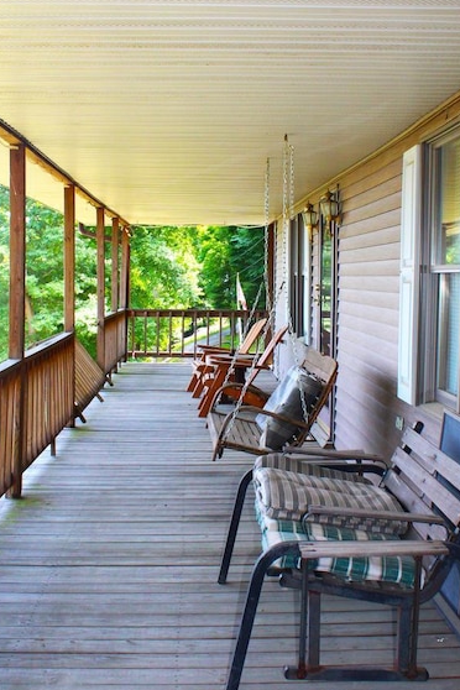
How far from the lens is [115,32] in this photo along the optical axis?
100.0 inches

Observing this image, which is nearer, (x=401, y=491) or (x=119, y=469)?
(x=401, y=491)

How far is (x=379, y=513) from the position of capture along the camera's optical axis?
251cm

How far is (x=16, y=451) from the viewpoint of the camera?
4.49 m

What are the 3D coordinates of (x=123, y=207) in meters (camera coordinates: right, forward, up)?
(-1.60, 10.00, 2.06)

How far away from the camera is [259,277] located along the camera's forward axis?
18142mm

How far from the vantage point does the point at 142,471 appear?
17.4 ft

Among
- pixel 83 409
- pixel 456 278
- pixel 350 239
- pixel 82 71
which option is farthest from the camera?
pixel 83 409

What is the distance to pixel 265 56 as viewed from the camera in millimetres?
2831

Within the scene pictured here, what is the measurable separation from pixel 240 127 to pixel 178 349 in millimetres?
10371

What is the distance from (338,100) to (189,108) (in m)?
0.83

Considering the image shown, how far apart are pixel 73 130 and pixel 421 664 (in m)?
3.57

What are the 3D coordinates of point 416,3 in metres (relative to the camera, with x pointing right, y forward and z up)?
(0.63, 2.26, 1.16)

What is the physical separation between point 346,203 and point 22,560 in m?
4.03

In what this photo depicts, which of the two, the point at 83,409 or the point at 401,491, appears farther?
the point at 83,409

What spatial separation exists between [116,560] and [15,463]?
1252 millimetres

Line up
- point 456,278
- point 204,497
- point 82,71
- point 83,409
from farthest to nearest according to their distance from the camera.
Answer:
point 83,409
point 204,497
point 456,278
point 82,71

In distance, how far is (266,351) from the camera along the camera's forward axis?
5.71 m

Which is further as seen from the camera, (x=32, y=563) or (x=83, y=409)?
(x=83, y=409)

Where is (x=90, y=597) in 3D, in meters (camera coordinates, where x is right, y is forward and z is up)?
(-0.64, 3.18, -1.15)

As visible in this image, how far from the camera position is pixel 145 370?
11.3 m

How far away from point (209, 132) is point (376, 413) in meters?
2.29

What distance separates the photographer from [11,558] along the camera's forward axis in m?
3.60
